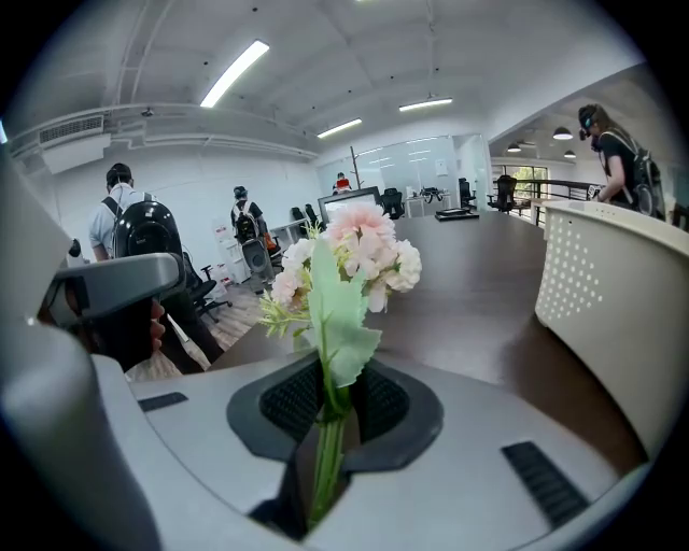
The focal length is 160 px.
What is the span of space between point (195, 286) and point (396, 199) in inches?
170.42

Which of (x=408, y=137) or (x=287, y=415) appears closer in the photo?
(x=287, y=415)

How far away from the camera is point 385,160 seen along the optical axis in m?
4.095

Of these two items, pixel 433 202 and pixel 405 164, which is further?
pixel 405 164

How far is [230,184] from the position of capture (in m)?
2.892

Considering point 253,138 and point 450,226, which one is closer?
point 450,226

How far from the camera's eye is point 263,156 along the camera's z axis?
3486mm

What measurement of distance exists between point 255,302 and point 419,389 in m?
2.446

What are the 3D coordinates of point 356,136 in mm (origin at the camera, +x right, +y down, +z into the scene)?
(465, -4070, 4074)

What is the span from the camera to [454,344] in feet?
0.511

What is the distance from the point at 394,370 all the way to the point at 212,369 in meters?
0.276

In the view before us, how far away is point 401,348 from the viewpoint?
0.176m

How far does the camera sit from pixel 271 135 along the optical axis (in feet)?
10.652

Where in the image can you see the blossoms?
(350, 259)

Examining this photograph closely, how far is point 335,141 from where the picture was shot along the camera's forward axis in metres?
4.376

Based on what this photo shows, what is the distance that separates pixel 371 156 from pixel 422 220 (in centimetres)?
461.3

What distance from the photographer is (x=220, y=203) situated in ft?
8.976

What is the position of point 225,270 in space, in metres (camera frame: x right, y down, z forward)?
(-2.310, -0.006, 2.850)
